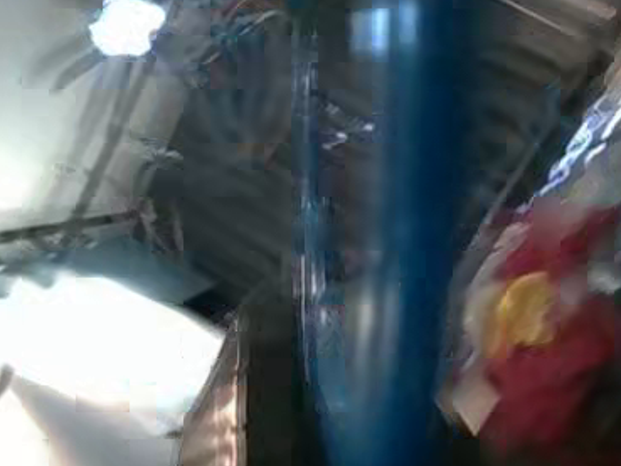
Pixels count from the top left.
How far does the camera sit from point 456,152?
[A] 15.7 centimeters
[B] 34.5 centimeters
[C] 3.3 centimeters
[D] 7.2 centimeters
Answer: D
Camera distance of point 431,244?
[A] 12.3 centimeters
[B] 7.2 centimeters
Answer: B
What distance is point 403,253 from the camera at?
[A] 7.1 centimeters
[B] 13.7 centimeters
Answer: A
